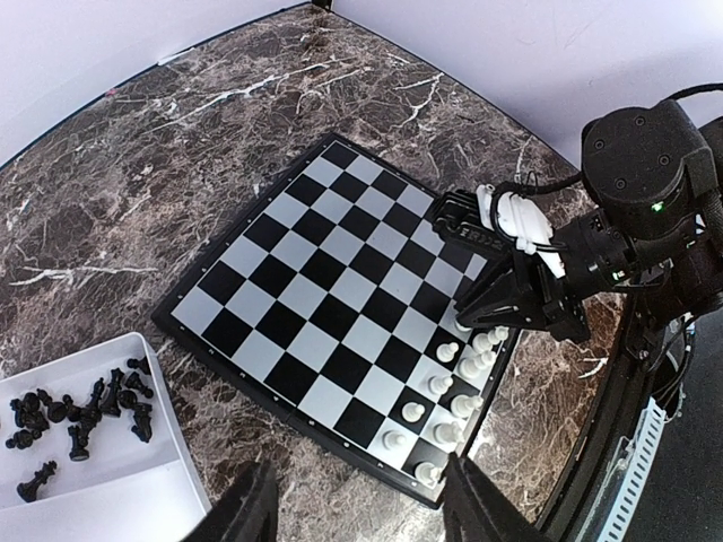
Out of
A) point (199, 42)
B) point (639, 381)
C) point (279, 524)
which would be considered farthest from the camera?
point (199, 42)

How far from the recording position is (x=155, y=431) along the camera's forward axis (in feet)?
0.863

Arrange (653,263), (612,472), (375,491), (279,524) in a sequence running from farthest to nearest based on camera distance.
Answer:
(612,472) → (375,491) → (279,524) → (653,263)

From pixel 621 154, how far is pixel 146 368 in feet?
1.174

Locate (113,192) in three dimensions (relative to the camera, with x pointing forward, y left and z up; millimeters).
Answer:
(354, 253, 85)

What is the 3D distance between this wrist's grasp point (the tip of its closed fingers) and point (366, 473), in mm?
207

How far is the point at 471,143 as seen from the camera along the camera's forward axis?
1.598ft

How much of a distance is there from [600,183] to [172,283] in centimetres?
33.4

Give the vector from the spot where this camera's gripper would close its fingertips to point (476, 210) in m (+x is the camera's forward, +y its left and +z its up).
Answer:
(0.140, -0.075, 0.093)

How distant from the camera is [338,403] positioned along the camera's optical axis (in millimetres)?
291

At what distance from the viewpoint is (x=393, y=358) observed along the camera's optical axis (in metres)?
0.316

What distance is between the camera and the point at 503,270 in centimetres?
28.6

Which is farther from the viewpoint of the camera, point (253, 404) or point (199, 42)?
point (199, 42)

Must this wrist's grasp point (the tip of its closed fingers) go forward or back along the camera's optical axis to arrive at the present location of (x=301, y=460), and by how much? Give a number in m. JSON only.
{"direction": "forward", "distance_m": 0.188}

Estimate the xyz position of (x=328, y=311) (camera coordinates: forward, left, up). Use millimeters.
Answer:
(324, 20, -32)

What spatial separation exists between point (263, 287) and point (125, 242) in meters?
0.151

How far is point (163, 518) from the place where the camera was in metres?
0.233

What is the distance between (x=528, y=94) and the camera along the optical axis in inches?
22.02

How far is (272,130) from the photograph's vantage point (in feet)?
1.411

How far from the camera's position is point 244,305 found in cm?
31.3

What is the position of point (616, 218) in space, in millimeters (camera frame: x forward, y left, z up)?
(177, -144, 30)

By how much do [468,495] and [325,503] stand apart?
24.3cm

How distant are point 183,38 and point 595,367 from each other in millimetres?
721

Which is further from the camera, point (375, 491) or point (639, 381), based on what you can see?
point (639, 381)

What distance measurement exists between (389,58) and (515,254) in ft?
1.440

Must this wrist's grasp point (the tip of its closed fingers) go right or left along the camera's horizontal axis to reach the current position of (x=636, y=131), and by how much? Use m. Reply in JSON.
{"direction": "right", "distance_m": 0.146}
